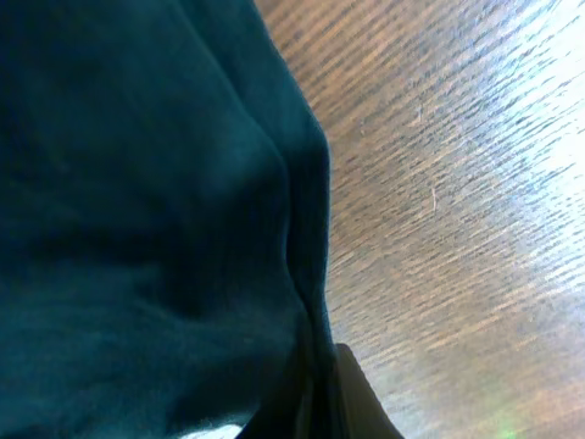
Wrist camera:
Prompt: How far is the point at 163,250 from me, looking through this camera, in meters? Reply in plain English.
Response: The z-distance from the camera to the point at 163,250 is 0.116 meters.

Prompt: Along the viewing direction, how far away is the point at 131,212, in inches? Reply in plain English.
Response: The distance between the lens and the point at 131,212 is 4.4 inches.

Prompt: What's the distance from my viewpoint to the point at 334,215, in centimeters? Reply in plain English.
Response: Relative to the camera, the point at 334,215 sits at a depth of 10.7 centimeters.

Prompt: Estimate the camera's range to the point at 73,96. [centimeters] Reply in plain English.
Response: The depth of the point at 73,96 is 9.5 centimeters.

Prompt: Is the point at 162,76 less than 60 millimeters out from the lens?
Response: no

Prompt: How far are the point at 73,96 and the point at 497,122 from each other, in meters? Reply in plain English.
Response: The point at 73,96 and the point at 497,122 sit about 0.100 meters from each other.

